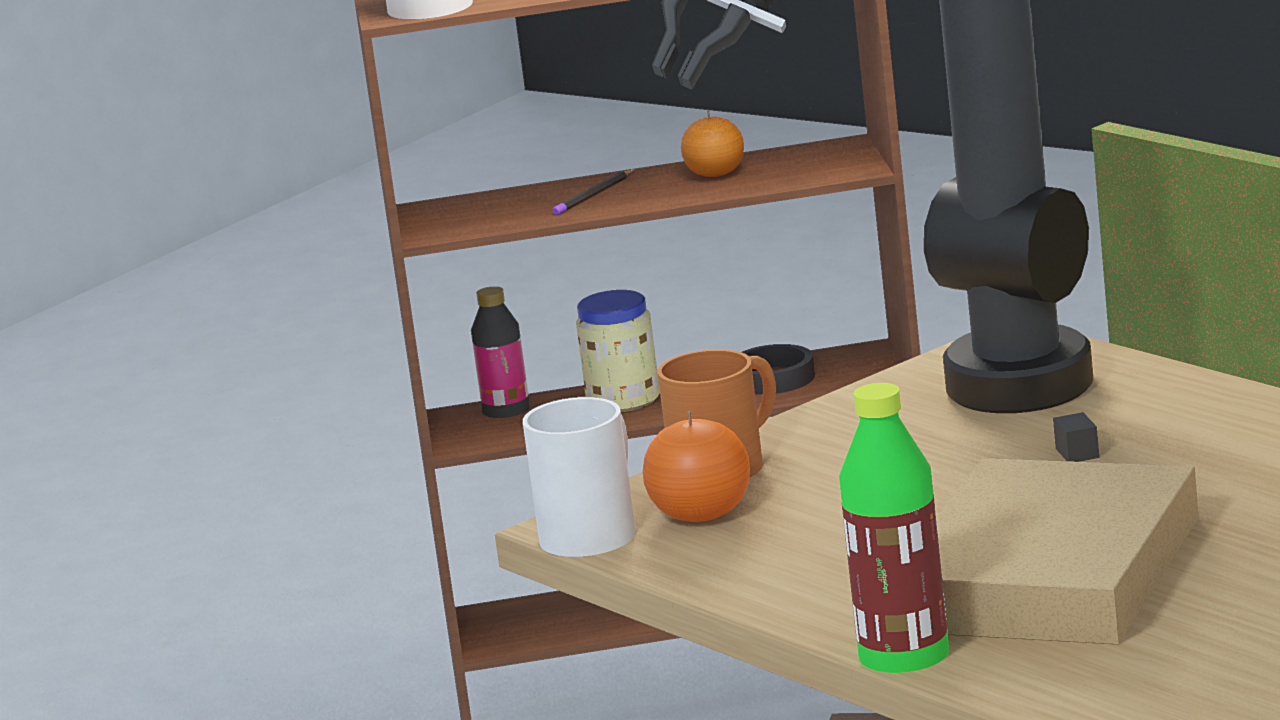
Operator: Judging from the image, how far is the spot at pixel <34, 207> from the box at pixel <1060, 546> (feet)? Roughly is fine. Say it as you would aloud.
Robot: thirteen feet
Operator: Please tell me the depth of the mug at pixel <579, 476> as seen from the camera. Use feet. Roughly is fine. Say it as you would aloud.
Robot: nine feet
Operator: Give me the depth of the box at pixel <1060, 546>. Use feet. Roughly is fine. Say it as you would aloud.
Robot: nine feet
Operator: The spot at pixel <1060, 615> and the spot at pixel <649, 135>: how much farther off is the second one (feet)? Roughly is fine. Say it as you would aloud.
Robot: fourteen feet
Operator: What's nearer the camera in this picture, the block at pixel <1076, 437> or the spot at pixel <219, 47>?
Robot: the block at pixel <1076, 437>
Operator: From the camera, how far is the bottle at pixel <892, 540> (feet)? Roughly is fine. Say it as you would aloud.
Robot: eight feet
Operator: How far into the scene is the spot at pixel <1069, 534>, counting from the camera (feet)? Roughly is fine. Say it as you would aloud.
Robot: nine feet
